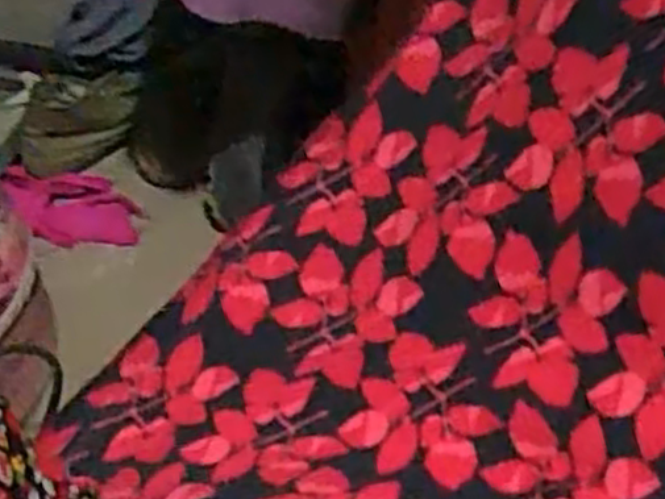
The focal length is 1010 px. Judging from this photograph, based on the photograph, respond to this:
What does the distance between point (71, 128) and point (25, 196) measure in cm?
8.3

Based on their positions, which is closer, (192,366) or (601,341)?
(601,341)

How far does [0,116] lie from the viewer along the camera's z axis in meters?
1.007

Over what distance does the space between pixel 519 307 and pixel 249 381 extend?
11.4cm

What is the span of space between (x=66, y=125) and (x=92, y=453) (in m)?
0.659

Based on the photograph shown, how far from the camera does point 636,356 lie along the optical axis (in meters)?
0.333

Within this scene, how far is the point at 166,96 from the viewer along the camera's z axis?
1001 mm

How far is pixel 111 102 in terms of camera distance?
3.306ft

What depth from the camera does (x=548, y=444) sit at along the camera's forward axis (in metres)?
0.351

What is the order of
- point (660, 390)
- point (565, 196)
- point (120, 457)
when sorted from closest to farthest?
point (660, 390) < point (565, 196) < point (120, 457)

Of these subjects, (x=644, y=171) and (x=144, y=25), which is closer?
(x=644, y=171)

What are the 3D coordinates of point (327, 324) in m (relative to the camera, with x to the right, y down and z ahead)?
(-0.002, 0.031, 0.417)

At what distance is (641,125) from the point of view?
0.333 meters

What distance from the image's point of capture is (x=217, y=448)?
1.301 feet

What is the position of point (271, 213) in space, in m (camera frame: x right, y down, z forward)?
(-0.026, -0.015, 0.438)

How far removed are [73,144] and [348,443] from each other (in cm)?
70.1

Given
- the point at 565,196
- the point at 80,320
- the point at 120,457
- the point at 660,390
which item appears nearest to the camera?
the point at 660,390

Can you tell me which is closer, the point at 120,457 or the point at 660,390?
the point at 660,390

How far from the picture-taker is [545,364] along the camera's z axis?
1.169 ft

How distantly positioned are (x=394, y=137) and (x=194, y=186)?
2.060 feet

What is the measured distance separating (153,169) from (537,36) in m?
0.695

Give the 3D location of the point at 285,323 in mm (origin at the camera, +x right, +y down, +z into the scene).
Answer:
(-20, 31, 423)

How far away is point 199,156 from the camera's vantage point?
101.5cm
